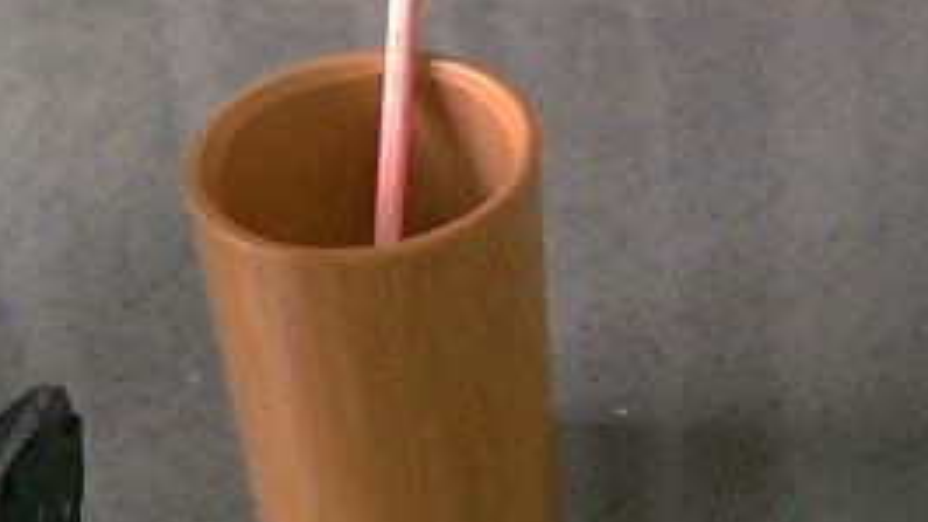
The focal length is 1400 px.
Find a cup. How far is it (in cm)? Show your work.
Location: (383, 366)
Opposite edges: (223, 356), (545, 341)
Span in the image = √((545 − 223)² + (356 − 341)²) = 322 px
Actual span ≈ 7.4 cm
Depth = focal length × actual span ÷ span in the image = 1400 × 7.4 ÷ 322 = 32.2 cm
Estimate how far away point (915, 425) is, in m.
0.416
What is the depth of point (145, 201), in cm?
51.6
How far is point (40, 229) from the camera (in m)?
0.503
